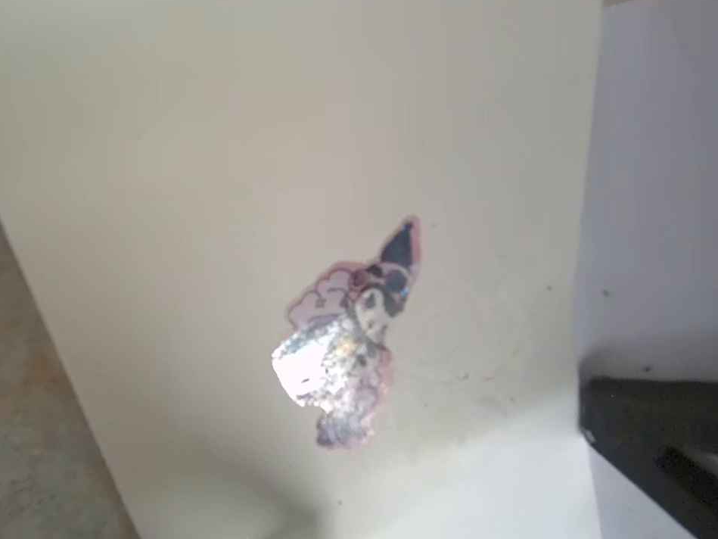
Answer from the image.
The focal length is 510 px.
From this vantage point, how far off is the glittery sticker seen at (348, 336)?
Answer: Maybe 92 millimeters.
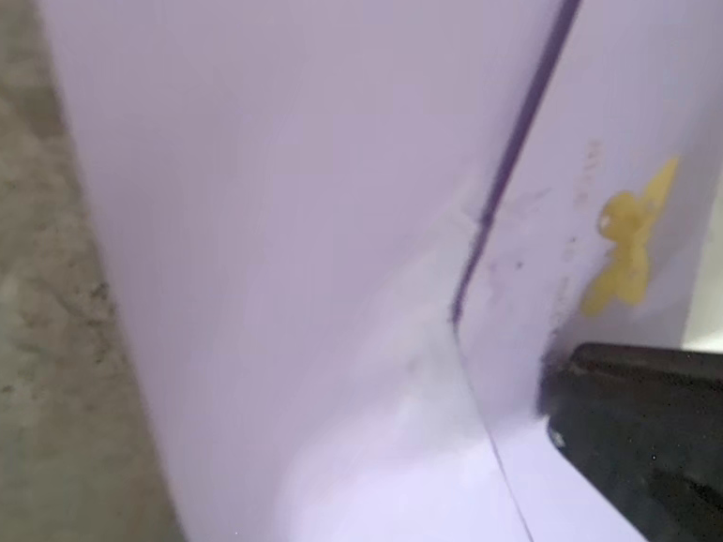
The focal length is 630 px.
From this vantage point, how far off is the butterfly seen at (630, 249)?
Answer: Maybe 112 millimeters.
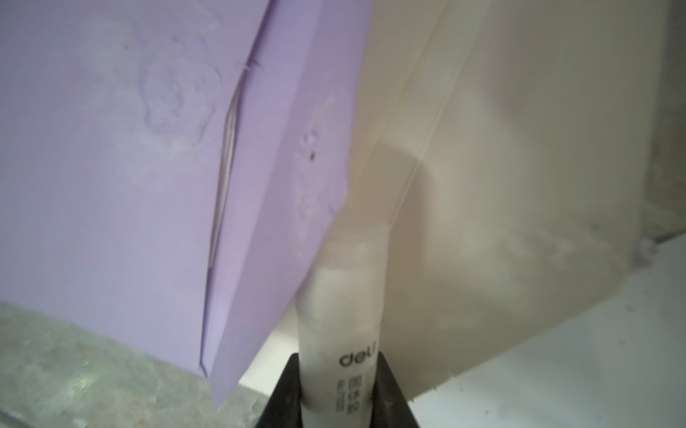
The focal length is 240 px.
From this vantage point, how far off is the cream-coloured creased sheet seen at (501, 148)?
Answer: Maybe 81 millimeters.
